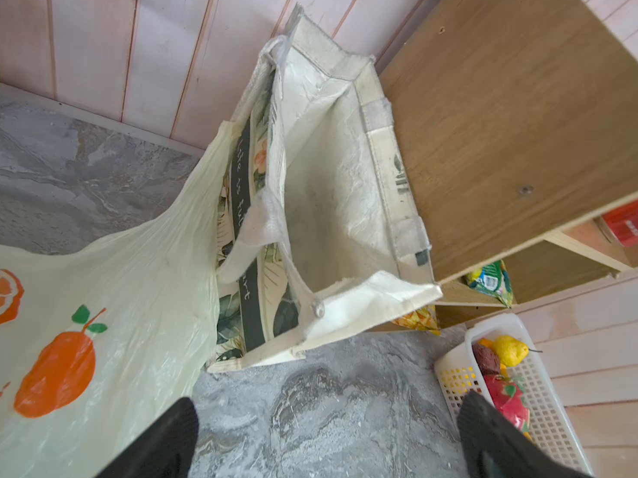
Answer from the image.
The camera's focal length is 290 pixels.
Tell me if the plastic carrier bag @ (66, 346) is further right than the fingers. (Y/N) N.
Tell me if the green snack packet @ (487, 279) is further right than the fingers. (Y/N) Y.
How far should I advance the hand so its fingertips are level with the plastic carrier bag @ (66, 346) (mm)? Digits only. 70
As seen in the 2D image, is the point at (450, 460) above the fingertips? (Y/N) N.
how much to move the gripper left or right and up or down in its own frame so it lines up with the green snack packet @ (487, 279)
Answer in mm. 226 right, then 134 down
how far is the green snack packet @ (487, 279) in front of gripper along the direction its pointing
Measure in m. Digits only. 0.274
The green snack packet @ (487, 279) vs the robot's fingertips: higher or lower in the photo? Higher.
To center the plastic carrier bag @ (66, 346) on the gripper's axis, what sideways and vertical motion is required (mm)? 154 left, then 41 down
